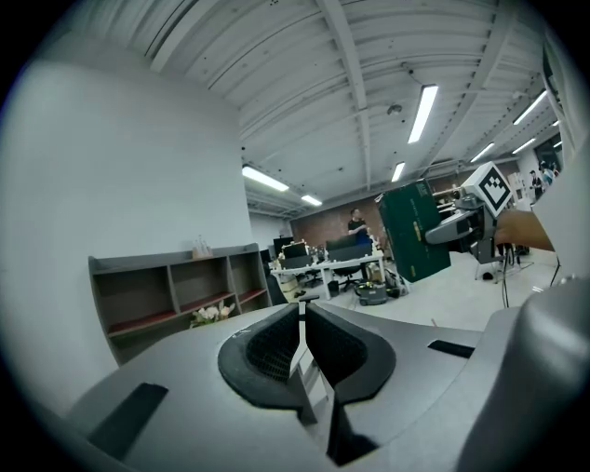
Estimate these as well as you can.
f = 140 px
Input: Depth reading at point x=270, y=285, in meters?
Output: 1.57
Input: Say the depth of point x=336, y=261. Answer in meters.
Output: 2.72
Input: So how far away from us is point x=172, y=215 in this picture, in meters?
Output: 0.62
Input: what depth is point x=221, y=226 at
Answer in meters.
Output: 0.90
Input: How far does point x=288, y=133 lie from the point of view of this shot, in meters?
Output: 1.89
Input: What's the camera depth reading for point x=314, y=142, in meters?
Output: 2.22
